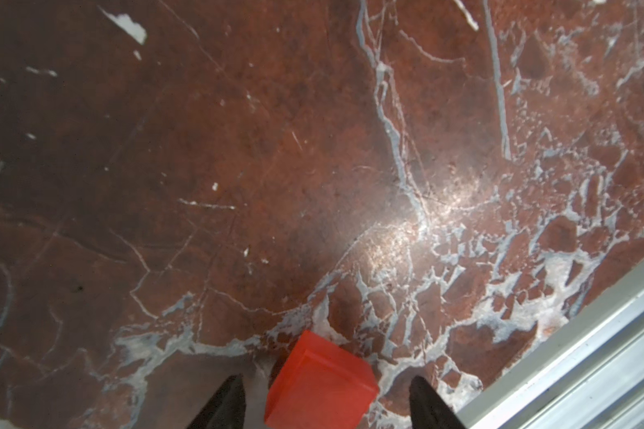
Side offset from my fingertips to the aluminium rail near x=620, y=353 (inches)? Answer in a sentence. The arm's lateral step to align the jaws with the aluminium rail near x=620, y=353 is 5.2 in to the right.
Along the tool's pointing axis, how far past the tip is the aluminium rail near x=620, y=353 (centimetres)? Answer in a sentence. The forward offset of the aluminium rail near x=620, y=353 from the gripper's fingertips along the approach axis is 2.6 cm.
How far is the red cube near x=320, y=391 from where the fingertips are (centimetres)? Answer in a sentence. The gap from the gripper tips to the red cube near x=320, y=391 is around 0.4 cm.
